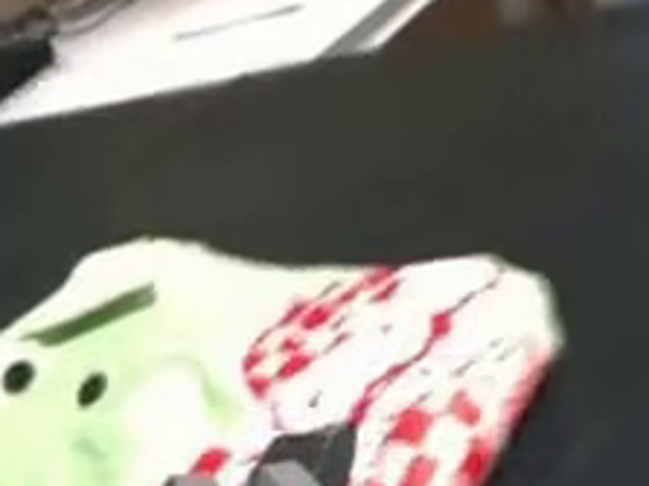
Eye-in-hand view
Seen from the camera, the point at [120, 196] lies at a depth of 74.1 cm.
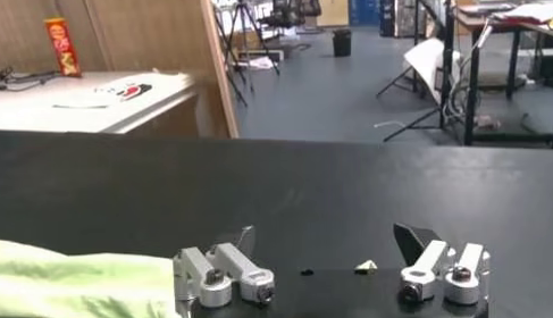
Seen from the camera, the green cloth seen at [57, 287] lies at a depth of 37.4 cm.
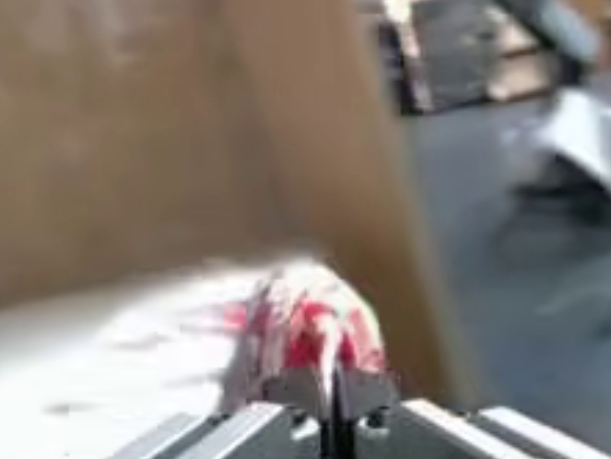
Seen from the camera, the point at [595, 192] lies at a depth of 361.6 cm.
